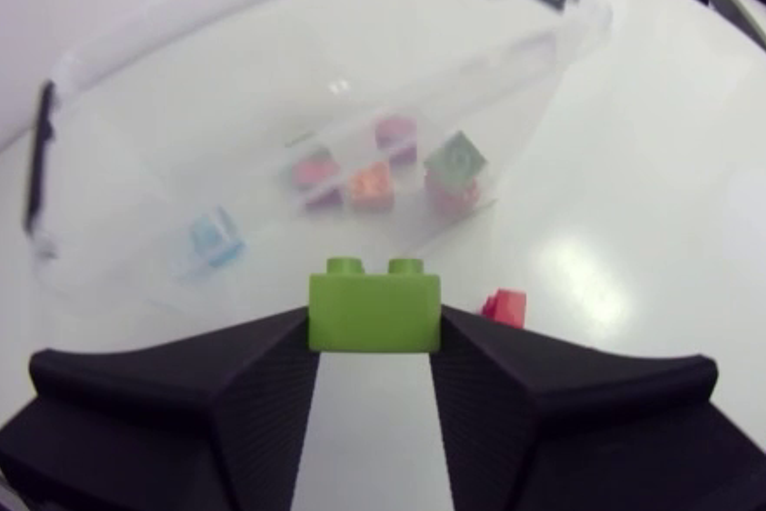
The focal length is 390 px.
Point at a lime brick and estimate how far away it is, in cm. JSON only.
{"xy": [376, 303], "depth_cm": 9.7}
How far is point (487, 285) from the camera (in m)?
0.266
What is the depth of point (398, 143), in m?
0.127
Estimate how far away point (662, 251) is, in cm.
26.5
